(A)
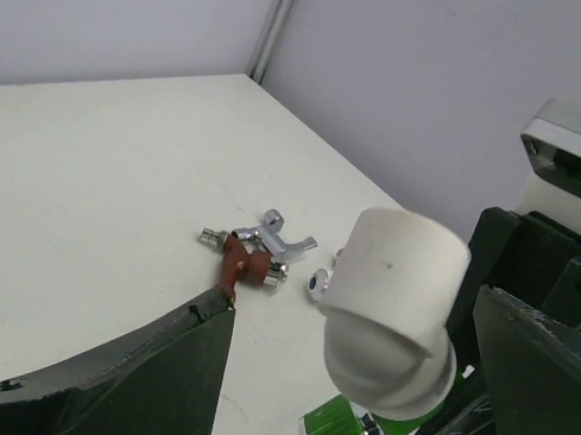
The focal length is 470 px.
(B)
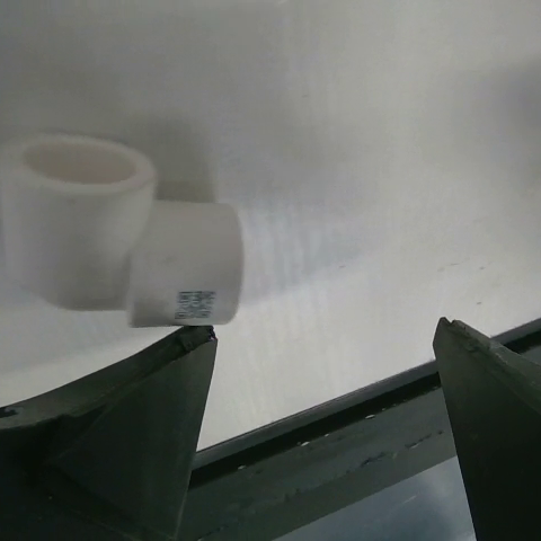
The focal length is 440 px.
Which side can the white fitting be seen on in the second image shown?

left

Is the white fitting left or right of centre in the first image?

right

